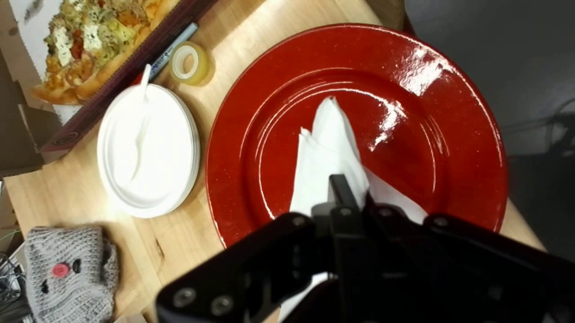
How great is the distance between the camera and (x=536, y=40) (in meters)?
0.875

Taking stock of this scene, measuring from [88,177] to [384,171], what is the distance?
0.398 m

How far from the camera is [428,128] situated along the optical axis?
259mm

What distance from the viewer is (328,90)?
0.972 feet

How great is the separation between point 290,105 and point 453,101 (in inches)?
5.50

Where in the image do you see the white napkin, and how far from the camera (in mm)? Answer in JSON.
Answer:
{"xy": [316, 170], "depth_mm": 183}

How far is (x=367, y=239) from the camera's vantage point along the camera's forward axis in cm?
10.1

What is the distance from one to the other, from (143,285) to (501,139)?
418 millimetres

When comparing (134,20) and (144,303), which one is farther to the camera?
(144,303)

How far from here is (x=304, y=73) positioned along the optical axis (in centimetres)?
29.6

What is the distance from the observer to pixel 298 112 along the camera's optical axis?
313mm

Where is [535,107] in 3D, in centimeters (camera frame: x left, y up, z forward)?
(-66.0, 14.3, 88.0)

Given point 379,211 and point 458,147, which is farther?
point 458,147

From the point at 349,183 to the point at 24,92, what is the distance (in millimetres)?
553

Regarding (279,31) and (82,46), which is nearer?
(279,31)

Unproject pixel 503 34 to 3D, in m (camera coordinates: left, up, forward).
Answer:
(-0.593, 0.349, 0.906)

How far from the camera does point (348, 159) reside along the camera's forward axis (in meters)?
0.167

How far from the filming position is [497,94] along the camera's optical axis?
3.011 ft

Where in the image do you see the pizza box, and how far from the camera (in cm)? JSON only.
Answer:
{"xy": [67, 134], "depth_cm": 41.8}
